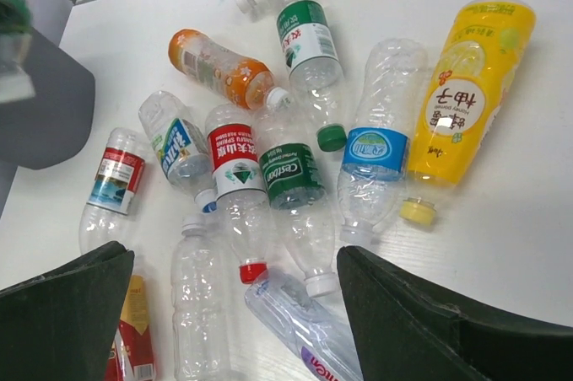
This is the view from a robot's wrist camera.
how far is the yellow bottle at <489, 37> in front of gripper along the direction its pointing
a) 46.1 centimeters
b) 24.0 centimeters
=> b
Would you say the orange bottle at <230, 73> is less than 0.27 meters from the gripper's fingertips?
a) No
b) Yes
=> a
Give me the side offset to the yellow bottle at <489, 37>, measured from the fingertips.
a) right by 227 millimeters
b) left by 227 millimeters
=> a
